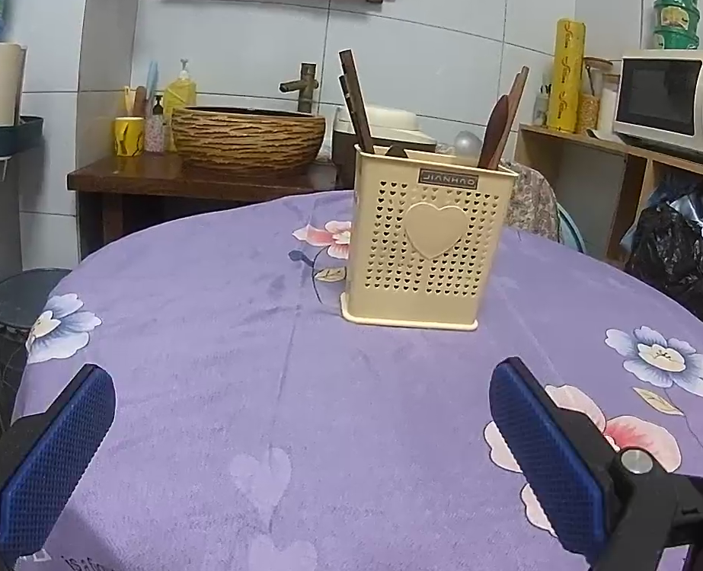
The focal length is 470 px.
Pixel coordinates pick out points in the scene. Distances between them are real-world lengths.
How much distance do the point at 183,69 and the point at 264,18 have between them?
0.289 meters

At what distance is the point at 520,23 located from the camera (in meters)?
1.331

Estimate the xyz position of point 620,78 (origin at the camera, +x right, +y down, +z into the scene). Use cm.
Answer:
(78.0, -54.9, 106.9)

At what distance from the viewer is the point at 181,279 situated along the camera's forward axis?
0.454m

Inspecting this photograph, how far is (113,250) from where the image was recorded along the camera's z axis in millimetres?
496

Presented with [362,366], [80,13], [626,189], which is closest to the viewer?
[362,366]

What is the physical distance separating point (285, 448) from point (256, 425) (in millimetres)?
26

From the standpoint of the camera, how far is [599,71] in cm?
118.6

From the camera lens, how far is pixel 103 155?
1077 mm

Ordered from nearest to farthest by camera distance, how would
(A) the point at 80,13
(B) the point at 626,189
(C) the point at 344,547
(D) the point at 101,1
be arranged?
(C) the point at 344,547 → (A) the point at 80,13 → (D) the point at 101,1 → (B) the point at 626,189

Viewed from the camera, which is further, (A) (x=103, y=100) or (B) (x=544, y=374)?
(A) (x=103, y=100)

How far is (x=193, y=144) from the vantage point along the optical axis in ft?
3.159

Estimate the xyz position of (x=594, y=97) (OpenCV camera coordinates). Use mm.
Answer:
(762, -547, 1211)

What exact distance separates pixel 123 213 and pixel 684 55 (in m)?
1.389

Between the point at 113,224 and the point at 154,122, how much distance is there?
0.361 meters

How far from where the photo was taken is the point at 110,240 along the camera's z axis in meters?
0.964

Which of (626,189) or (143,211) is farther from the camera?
(626,189)

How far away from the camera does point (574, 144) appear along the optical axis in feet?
4.677

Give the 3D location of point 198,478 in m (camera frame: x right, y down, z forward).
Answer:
(-0.080, 0.107, 0.230)

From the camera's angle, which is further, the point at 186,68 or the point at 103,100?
the point at 186,68

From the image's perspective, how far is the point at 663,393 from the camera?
358 millimetres

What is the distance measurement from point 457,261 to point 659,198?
2.632ft

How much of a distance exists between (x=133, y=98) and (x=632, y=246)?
4.509ft
